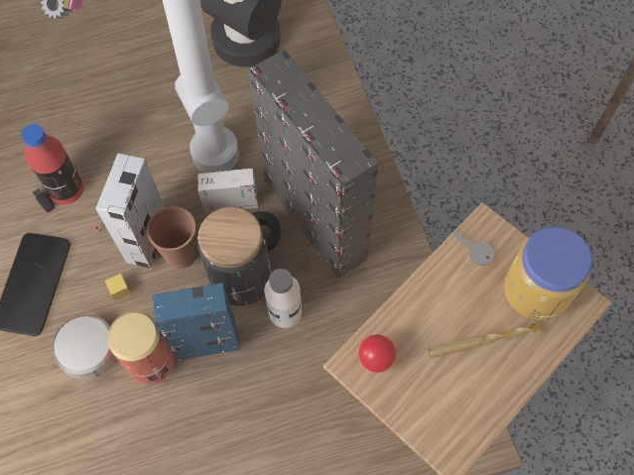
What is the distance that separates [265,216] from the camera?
120.4cm

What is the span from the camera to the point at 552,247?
81.7 centimetres

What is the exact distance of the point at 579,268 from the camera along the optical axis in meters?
0.81

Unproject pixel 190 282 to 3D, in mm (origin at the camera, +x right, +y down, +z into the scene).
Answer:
(-185, 65, 1182)

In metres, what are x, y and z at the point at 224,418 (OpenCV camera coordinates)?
(-0.125, 0.245, 1.098)

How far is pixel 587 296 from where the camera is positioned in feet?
2.94

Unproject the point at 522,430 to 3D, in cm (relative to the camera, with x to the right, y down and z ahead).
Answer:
(50.0, 47.1, 199.0)

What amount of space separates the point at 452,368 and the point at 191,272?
468mm

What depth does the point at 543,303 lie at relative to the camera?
2.744ft

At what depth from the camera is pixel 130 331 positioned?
40.28 inches

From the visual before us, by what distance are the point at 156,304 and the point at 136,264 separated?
0.704 feet

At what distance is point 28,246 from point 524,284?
0.74 meters

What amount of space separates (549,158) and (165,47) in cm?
131.9

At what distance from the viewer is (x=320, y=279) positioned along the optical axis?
118.1cm

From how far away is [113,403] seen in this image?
1.11 m

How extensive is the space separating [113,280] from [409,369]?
0.49m

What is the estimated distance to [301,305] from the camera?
1130 millimetres
